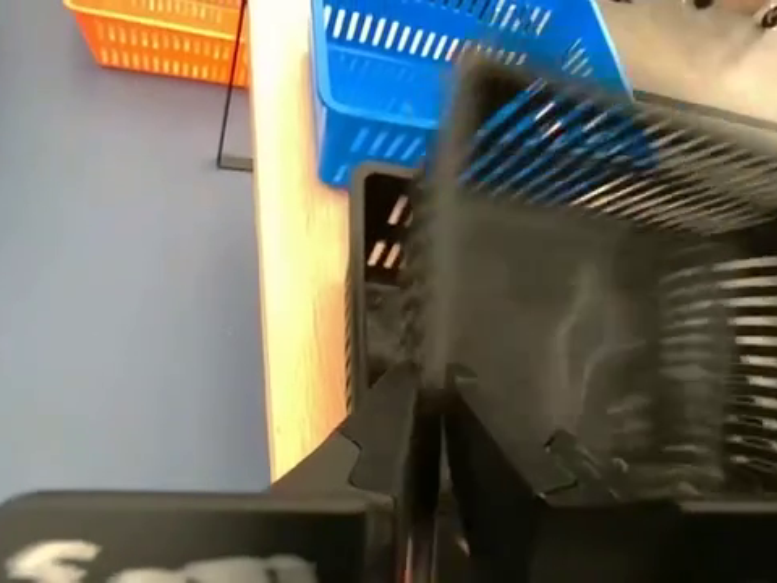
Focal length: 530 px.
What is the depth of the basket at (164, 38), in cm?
36.2
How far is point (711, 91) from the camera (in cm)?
265.7
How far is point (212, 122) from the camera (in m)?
0.406
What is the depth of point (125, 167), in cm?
36.3
